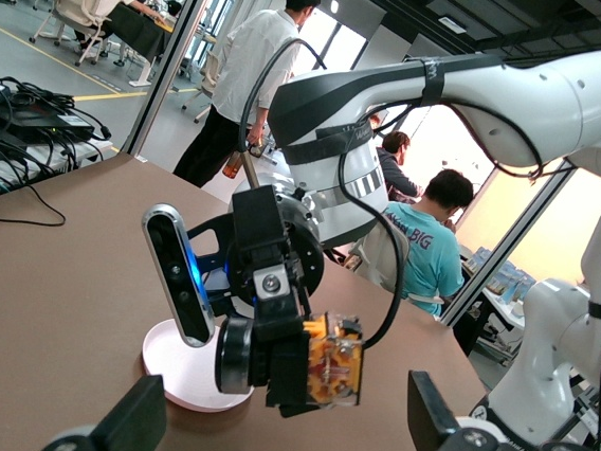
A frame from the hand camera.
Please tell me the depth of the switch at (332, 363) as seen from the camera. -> about 301mm
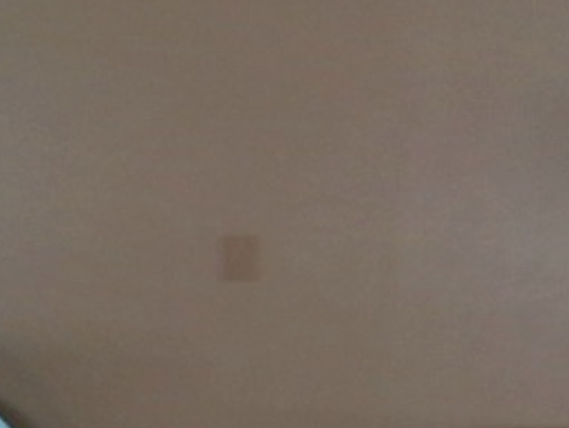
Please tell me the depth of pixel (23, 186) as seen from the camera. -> about 560mm
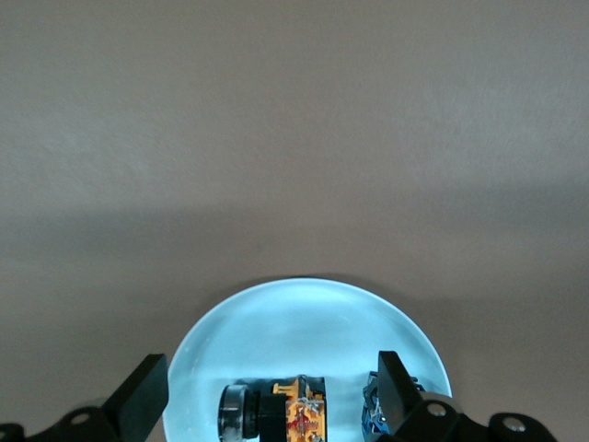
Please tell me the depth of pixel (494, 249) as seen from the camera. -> about 225mm
